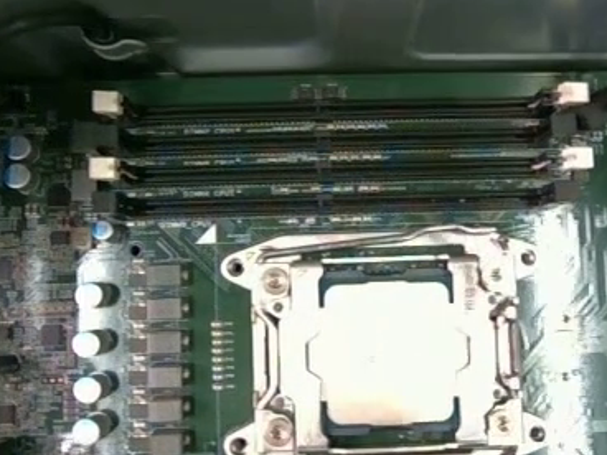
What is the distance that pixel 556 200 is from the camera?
0.631 ft

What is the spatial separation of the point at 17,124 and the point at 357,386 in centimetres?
13.8

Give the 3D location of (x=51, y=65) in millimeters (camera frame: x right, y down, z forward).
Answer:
(-79, -51, 210)

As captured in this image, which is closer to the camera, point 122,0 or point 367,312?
point 122,0

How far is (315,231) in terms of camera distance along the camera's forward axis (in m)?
0.210

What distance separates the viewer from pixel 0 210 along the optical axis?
0.216 metres

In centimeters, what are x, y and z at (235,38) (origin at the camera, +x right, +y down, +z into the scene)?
(-2.1, -5.7, 20.1)

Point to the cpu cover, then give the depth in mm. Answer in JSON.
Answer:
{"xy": [282, 363], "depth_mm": 201}

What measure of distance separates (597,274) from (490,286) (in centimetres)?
3.8

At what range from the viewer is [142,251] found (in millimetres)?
213

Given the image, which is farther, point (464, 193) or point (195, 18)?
point (464, 193)

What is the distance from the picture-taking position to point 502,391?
19.8 centimetres

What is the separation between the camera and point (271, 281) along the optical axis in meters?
0.204

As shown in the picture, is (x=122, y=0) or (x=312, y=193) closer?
(x=122, y=0)

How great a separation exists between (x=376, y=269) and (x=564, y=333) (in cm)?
6.5

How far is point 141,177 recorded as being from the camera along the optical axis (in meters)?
0.212

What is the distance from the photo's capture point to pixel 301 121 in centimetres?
21.4

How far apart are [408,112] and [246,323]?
0.086 metres
